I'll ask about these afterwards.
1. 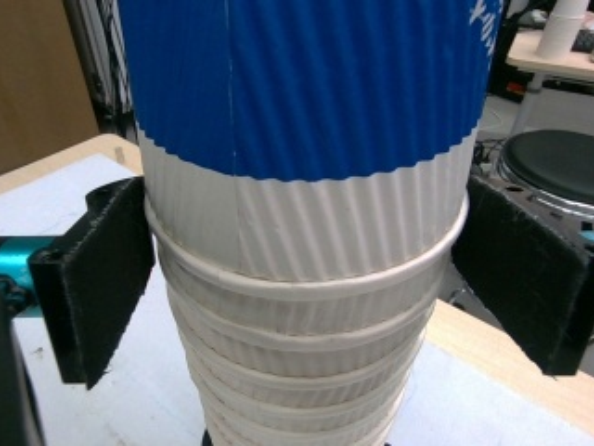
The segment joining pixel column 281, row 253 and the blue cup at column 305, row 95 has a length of 1 inch.
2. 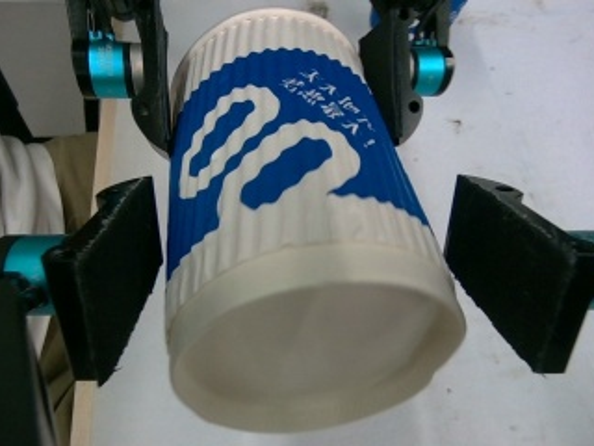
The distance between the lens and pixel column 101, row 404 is 8 inches.
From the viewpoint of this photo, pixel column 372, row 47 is 5 inches away.
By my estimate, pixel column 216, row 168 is 4 inches from the camera.
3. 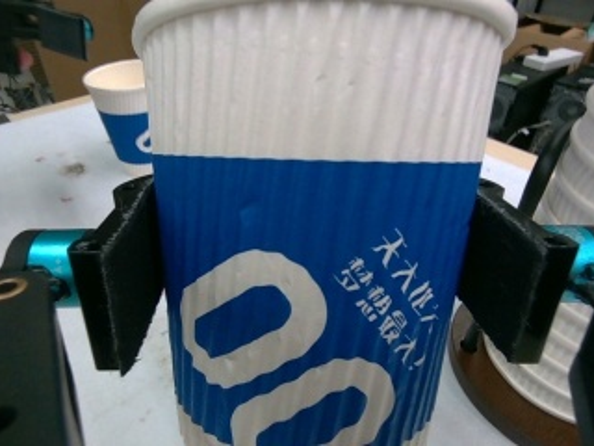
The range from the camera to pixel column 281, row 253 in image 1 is 3 inches.
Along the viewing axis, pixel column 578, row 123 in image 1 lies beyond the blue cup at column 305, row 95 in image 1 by 55 inches.
